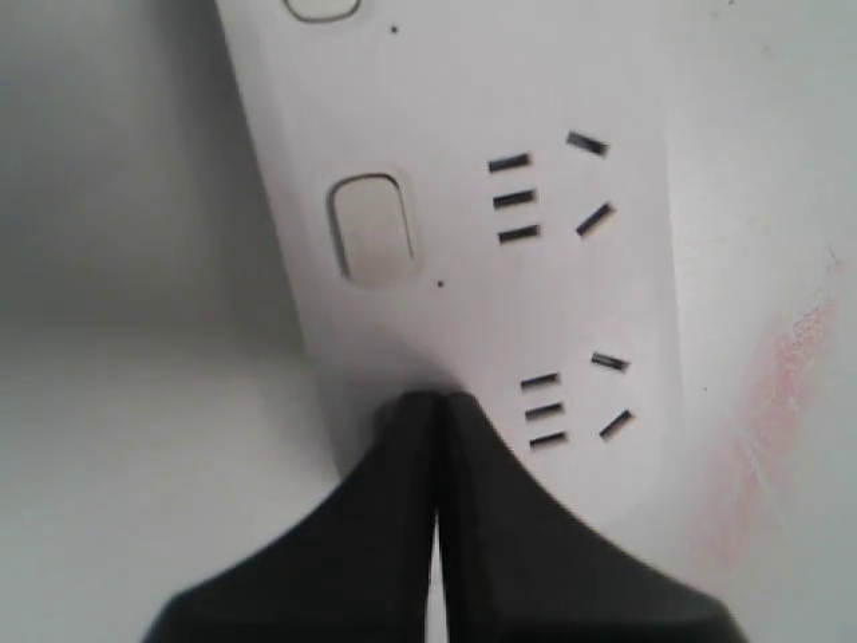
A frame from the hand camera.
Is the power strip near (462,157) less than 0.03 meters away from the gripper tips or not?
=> No
